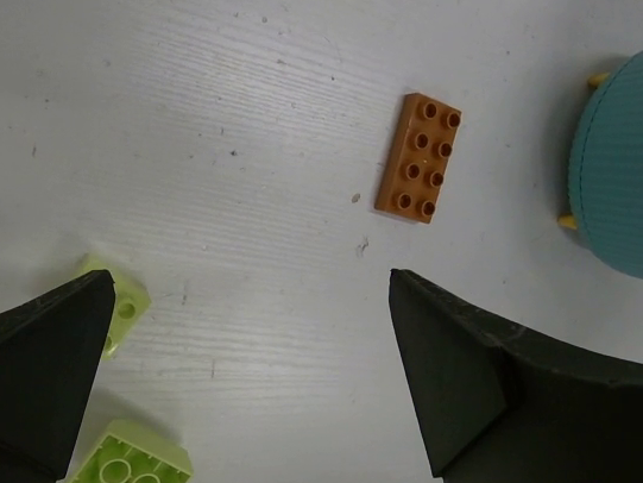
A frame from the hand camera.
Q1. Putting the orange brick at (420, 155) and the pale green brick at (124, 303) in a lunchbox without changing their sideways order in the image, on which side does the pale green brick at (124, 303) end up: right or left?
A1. Left

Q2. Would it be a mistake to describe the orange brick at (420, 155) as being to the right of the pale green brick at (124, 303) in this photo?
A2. No

